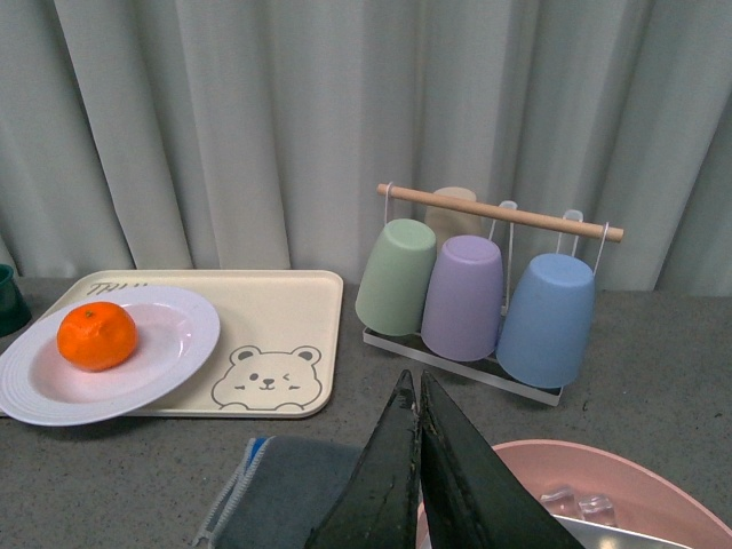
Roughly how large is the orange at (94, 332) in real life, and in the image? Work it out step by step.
Actual size: about 7.5 cm
Opposite edges: (85, 304), (107, 369)
Apparent size = sqrt((107 - 85)^2 + (369 - 304)^2) = 69 px
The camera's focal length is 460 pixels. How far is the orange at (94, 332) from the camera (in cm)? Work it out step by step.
Distance from the camera = focal length * actual size / apparent size = 460 * 7.5 / 69 = 50.0 cm
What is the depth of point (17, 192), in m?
0.62
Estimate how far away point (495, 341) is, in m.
0.44
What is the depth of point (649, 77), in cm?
53.9
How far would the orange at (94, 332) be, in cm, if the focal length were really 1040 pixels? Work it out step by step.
Distance from the camera = focal length * actual size / apparent size = 1040 * 7.5 / 69 = 113.0 cm
